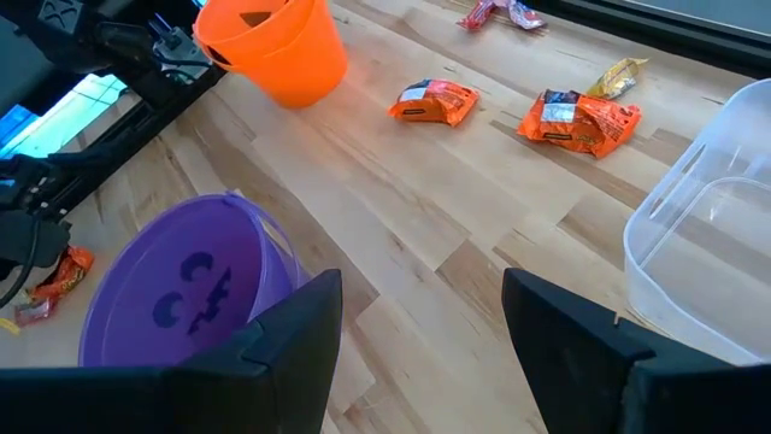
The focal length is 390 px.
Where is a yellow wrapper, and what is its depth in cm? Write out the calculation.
Location: (617, 82)
Edge pixels: (598, 97), (642, 59)
Size in pixels = sqrt((642 - 598)^2 + (97 - 59)^2) = 58 px
Real size ≈ 4.8 cm
Distance from the camera = focal length * real size / size in pixels = 390 * 4.8 / 58 = 32.3 cm
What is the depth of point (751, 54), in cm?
28.9
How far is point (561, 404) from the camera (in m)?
0.078
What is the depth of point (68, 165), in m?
0.530
